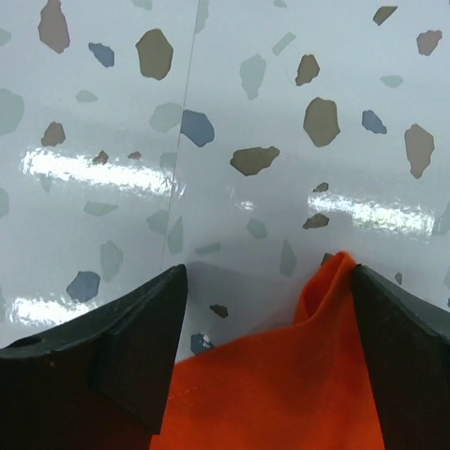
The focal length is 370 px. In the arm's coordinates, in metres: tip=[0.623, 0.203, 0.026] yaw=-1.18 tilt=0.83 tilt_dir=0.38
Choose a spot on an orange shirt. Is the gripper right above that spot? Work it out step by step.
Orange shirt: at (288, 388)
Spot straight below the gripper: (268, 273)
Error right in the picture: about 0.008 m
Error up in the picture: about -0.046 m
Picture right, in the arm's axes = (cos(yaw), sin(yaw)) = (cos(-1.18), sin(-1.18)) = (0.381, -0.925)
Picture up, in the arm's axes = (-sin(yaw), cos(yaw)) = (0.925, 0.381)
Move = error right * picture right + error up * picture up = 0.008 * (0.381, -0.925) + (-0.046) * (0.925, 0.381) = (-0.040, -0.025) m
Target = tip + move = (0.623, 0.203) + (-0.040, -0.025) = (0.583, 0.178) m
Length of the move = sqrt((-0.040)^2 + (-0.025)^2) = 0.047 m
Lined up (within 0.02 m)? 0.047 >= 0.02, so no
